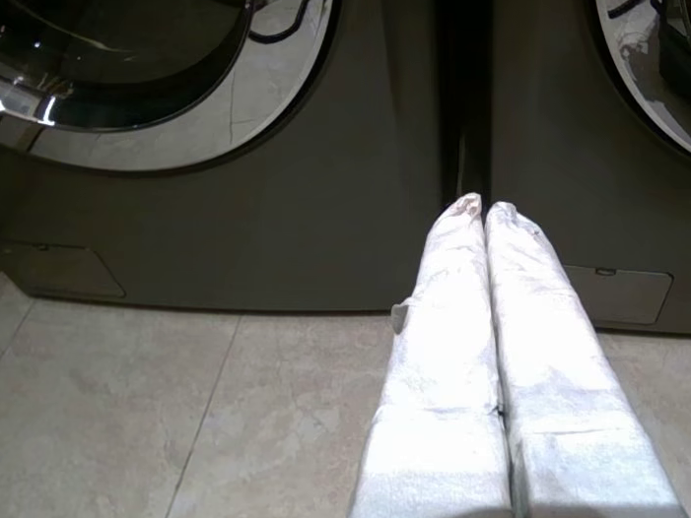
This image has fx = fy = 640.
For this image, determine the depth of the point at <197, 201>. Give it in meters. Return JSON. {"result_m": 0.795}
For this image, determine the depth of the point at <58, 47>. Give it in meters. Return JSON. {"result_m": 0.676}
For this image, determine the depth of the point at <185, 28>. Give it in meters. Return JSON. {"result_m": 0.621}
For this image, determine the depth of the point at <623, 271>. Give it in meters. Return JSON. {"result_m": 0.751}
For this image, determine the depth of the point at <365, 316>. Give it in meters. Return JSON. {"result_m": 0.955}
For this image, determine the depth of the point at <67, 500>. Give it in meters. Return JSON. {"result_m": 0.851}
